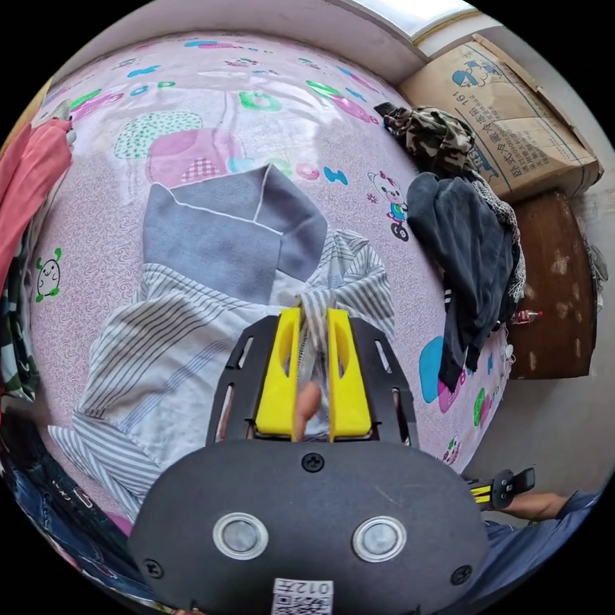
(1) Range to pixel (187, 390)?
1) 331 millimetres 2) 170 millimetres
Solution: 2
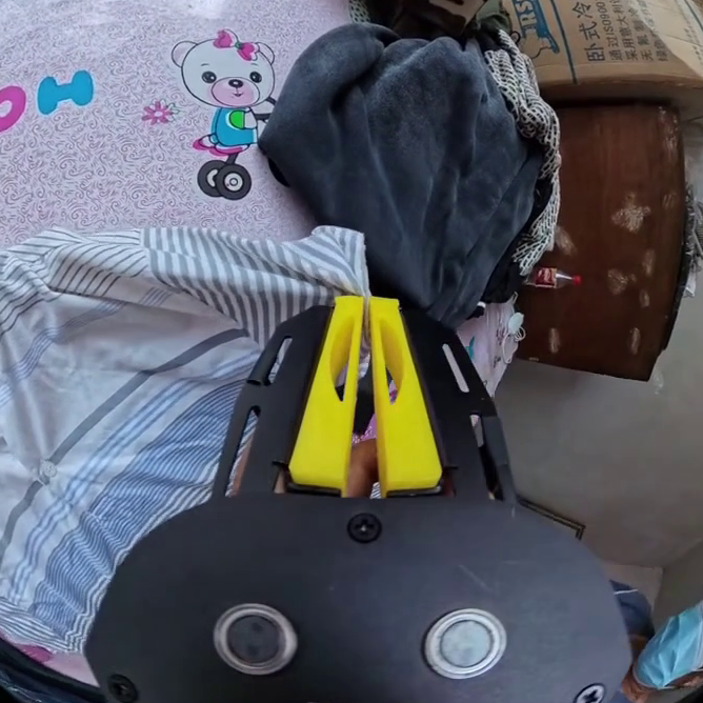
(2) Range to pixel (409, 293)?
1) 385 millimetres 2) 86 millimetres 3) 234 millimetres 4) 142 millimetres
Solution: 1
